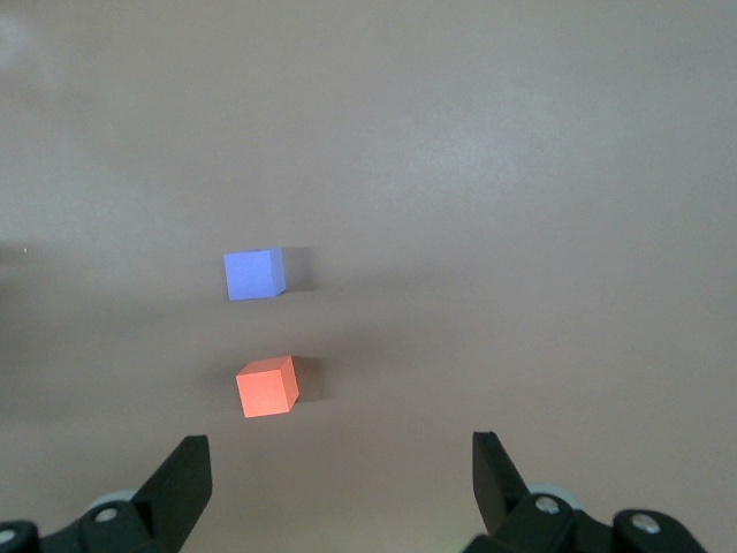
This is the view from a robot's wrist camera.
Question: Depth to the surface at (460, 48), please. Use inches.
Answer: 22.2 in

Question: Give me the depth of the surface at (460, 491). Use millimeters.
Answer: 656 mm

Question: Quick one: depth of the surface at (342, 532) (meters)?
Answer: 0.680 m

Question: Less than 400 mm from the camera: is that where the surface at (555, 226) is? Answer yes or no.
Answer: no

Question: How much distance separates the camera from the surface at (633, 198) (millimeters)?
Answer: 577 mm

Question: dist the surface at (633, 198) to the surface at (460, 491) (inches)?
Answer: 18.8 in

